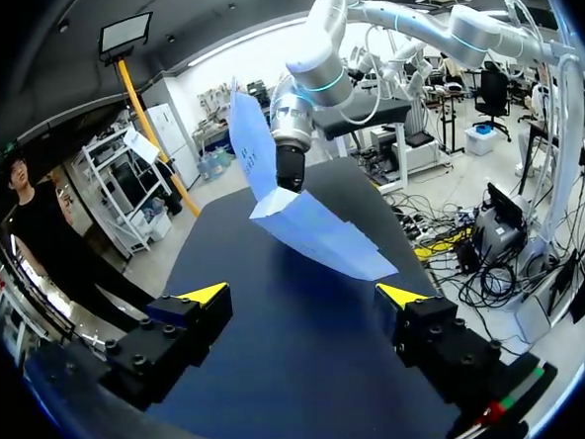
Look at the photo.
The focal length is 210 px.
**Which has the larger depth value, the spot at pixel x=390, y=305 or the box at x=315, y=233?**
The box at x=315, y=233

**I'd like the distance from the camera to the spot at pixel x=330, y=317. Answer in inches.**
13 inches

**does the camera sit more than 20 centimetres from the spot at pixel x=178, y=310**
No

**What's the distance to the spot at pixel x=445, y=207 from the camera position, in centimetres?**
132 centimetres

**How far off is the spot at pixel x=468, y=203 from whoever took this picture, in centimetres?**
123 centimetres

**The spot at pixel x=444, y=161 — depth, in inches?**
63 inches

